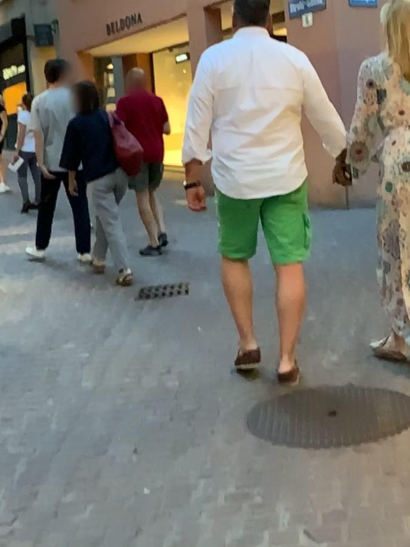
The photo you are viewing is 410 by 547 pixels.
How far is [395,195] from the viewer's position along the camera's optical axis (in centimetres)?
428

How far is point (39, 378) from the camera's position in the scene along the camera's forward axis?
194 inches

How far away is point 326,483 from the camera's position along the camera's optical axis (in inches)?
130

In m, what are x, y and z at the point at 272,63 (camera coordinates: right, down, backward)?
(0.29, -0.92, -4.21)

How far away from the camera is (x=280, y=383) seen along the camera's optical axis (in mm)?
4471

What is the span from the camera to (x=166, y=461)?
3.69 m

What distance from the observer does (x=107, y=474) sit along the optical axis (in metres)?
3.62

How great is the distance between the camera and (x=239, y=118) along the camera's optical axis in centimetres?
422

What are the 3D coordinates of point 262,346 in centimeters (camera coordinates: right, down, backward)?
(27, 34, -461)

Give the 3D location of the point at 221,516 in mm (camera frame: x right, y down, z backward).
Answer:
(56, 757, -3167)

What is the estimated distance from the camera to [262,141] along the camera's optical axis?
167 inches

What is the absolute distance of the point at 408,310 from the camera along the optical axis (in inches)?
171
